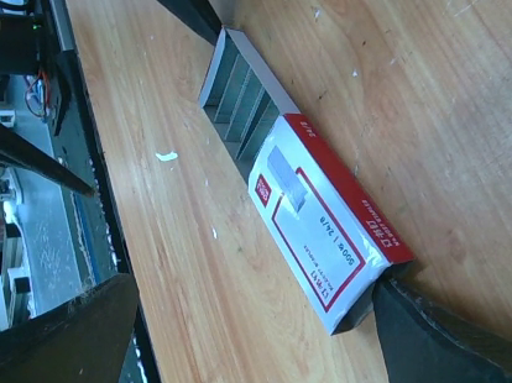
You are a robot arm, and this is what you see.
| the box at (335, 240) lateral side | right |
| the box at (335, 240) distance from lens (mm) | 150 |
